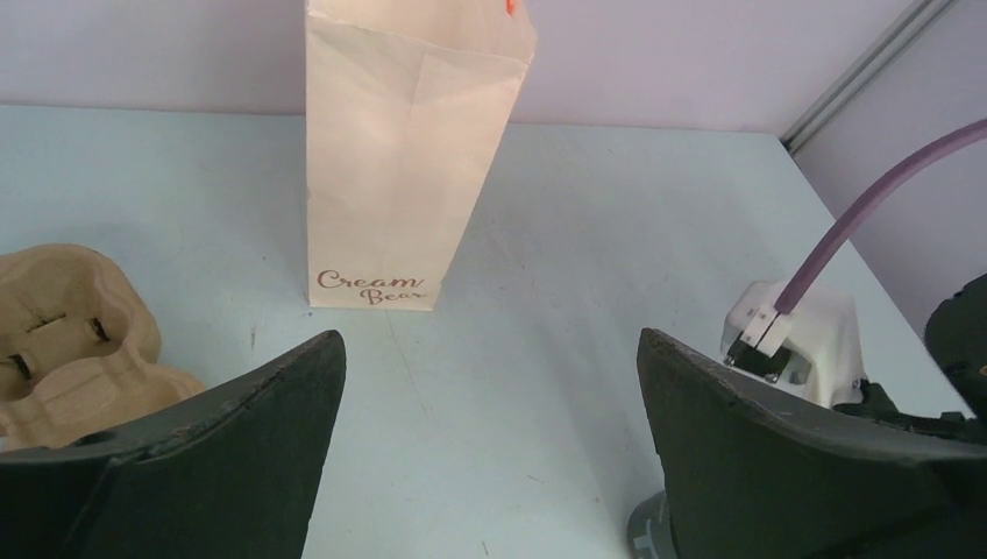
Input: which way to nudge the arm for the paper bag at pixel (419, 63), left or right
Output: Left.
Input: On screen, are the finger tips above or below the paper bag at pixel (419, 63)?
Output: Below.
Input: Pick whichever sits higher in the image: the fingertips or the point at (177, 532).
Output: The fingertips.
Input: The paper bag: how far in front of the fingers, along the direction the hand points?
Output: ~17.4 cm.
